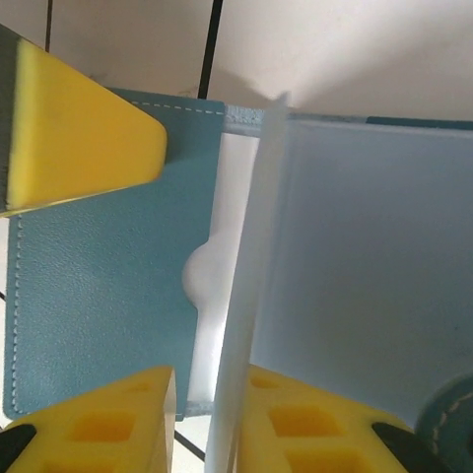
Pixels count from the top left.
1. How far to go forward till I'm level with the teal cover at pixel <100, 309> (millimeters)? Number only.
30
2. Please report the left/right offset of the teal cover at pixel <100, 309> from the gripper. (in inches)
1.2 to the left
